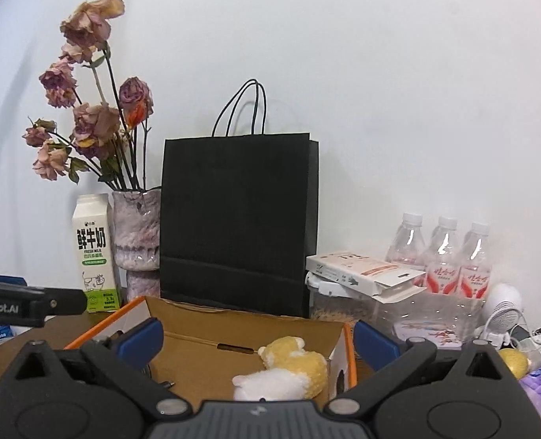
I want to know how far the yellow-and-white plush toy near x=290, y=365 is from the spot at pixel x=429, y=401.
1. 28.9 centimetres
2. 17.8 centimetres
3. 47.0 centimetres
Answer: 1.
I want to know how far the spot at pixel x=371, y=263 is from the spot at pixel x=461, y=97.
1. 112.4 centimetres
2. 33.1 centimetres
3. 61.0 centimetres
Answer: 2.
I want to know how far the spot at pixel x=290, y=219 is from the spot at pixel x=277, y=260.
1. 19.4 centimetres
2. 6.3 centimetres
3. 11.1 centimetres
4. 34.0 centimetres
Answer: 2.
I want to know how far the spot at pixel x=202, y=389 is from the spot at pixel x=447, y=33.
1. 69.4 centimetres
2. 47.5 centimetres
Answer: 1.
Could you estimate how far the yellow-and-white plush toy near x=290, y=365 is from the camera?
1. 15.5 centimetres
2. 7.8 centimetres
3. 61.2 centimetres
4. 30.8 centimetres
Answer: 4.
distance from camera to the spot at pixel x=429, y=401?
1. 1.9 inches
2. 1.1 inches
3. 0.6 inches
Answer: 1.
